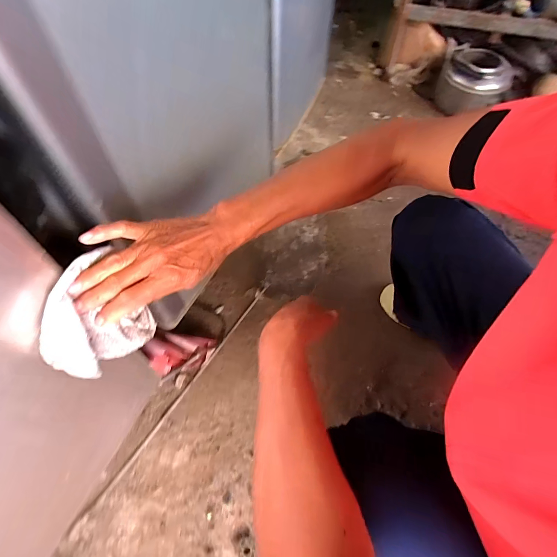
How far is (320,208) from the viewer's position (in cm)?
34.5

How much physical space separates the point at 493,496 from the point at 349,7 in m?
2.625

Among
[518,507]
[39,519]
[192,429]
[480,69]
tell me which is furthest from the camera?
[480,69]

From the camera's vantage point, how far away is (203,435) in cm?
59.1

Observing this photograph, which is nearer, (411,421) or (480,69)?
(411,421)

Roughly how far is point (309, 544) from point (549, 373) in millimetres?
182

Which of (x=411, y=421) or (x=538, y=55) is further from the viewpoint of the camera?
(x=538, y=55)

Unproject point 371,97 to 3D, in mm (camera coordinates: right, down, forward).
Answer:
(386, -749, 1293)

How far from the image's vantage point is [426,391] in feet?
2.148

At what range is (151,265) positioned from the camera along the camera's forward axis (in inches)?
12.28

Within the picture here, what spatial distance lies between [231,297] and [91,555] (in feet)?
1.636

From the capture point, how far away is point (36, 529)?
0.402 m

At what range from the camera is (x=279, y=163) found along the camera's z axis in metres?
1.051

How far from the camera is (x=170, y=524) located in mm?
516

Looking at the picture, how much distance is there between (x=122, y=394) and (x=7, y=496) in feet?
0.614

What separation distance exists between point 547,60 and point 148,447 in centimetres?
183.4

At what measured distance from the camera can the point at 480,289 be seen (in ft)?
1.259

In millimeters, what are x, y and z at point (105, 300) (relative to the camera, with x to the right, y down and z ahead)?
(-170, 22, 306)

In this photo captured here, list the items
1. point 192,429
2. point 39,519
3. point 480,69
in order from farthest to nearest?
point 480,69 → point 192,429 → point 39,519

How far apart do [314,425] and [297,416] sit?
0.016 metres

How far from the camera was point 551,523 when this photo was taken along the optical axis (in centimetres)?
16.2

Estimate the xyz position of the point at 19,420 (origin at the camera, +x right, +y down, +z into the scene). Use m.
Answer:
(-0.257, 0.141, 0.310)

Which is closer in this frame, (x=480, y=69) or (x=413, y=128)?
(x=413, y=128)
